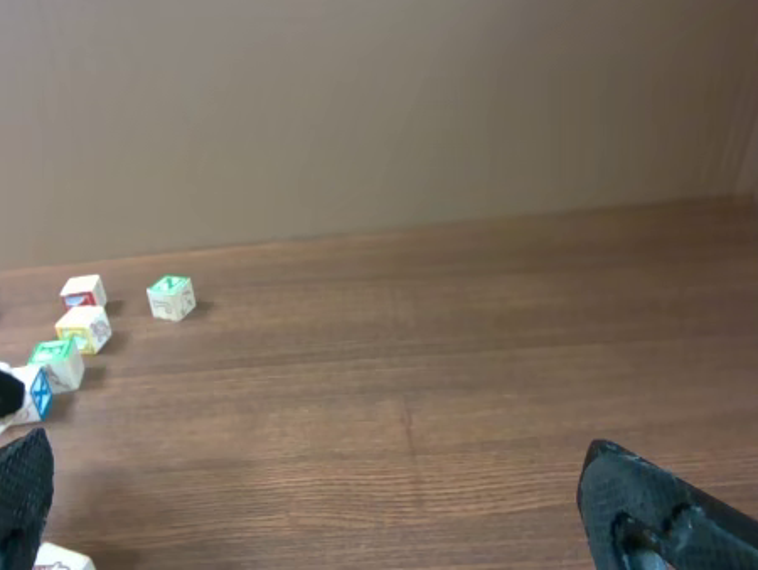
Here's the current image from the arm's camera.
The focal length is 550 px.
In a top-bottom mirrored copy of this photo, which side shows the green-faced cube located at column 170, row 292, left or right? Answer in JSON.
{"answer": "left"}
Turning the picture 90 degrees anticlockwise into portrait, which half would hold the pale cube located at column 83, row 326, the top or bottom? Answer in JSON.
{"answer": "bottom"}
